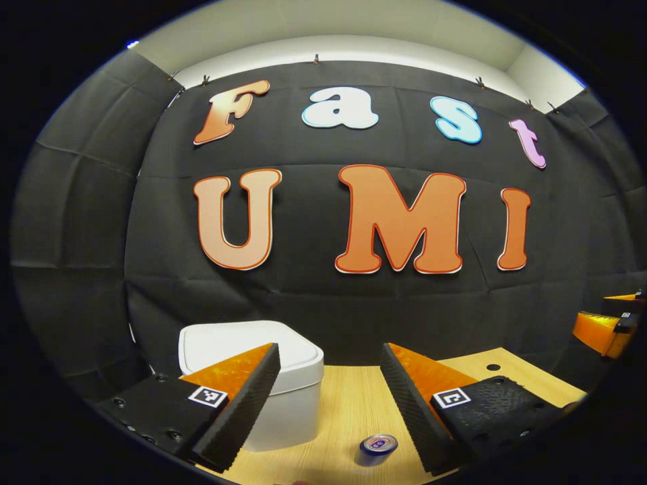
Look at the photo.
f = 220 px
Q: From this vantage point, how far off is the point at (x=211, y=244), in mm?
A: 633 millimetres
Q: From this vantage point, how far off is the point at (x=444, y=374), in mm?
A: 80 millimetres
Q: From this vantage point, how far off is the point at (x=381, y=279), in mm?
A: 556 millimetres
